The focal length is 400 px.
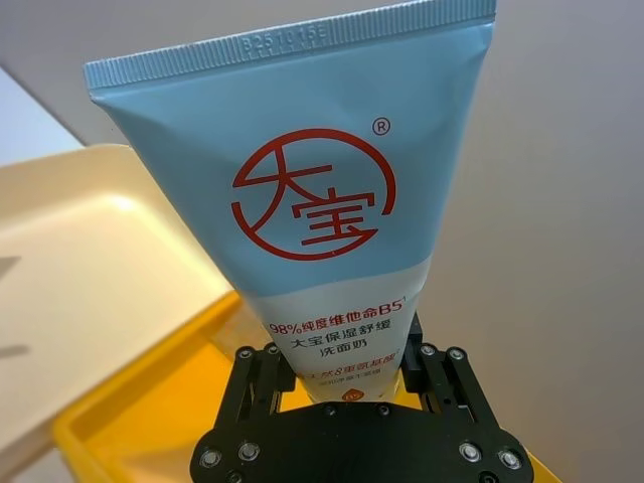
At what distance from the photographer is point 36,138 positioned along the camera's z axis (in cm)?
53.9

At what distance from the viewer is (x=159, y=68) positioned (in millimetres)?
70

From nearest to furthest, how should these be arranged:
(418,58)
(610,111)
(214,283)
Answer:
(418,58) < (610,111) < (214,283)

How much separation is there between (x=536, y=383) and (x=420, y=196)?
31.7cm

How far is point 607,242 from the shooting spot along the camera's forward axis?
266 millimetres

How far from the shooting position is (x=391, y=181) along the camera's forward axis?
0.296 feet

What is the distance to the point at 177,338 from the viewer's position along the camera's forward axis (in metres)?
0.349

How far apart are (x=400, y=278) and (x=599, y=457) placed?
347mm

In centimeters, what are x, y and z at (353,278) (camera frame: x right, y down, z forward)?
(0.8, 1.0, 11.1)

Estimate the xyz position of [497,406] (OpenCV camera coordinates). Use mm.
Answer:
(162, 153, 365)

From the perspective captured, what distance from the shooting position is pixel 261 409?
5.02 inches

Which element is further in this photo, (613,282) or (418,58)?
(613,282)

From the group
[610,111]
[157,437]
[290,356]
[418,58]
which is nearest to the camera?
[418,58]

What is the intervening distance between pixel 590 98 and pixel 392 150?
0.748 ft

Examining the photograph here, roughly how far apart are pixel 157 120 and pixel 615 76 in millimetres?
269

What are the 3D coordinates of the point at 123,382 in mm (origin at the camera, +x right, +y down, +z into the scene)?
(-157, 111, 307)

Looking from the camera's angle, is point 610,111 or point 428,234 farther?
point 610,111

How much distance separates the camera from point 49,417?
0.267 meters

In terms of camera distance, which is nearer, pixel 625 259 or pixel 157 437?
pixel 625 259

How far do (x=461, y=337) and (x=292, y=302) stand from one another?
28.5cm

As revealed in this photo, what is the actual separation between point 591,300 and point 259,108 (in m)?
0.303

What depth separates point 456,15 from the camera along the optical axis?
0.230 feet

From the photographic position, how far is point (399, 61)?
7.3 centimetres
